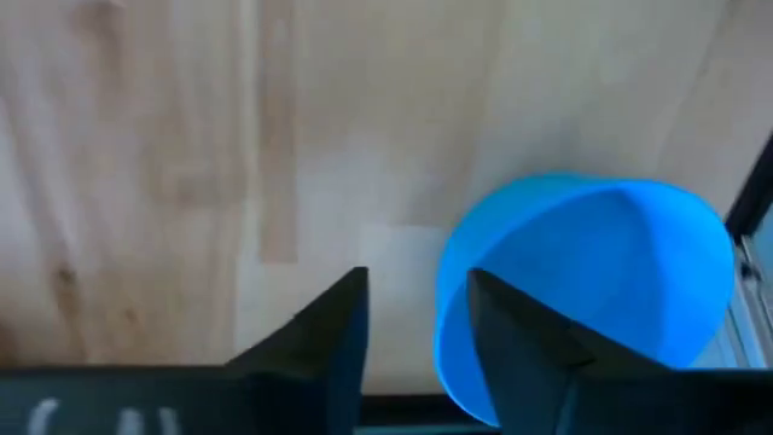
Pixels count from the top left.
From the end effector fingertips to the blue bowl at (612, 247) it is 12 cm.
